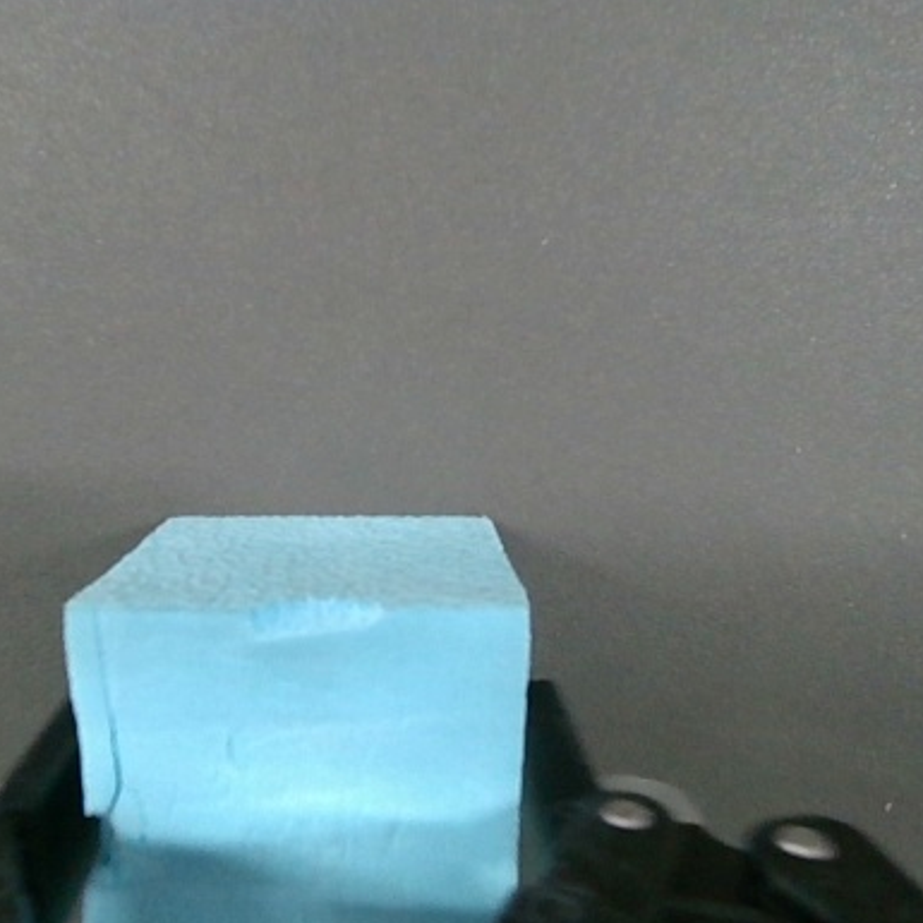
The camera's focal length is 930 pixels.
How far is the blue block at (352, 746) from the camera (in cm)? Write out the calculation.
Actual span ≈ 6.0 cm
Endpoints: (82, 746), (521, 746)
Apparent span = 521 − 82 = 439 px
Distance = focal length × actual span / apparent span = 930 × 6.0 / 439 = 12.7 cm
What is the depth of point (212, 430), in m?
0.172
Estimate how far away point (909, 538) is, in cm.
17.4
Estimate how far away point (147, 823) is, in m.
0.129
